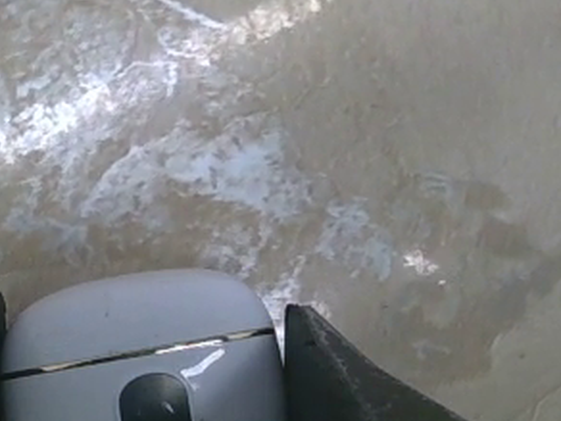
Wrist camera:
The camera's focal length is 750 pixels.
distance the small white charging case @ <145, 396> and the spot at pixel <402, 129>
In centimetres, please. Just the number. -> 9.1
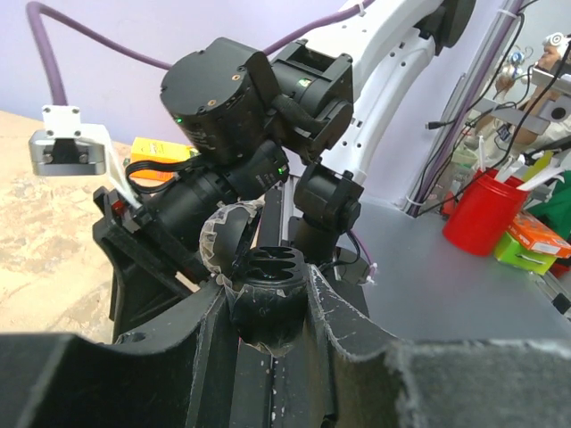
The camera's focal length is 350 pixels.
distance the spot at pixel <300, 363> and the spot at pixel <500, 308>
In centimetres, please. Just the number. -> 38.6
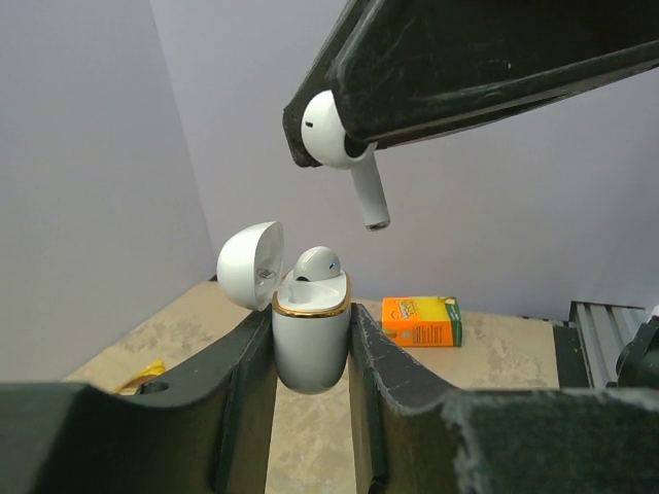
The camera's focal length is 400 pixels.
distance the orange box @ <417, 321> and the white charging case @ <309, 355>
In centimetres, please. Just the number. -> 49.9
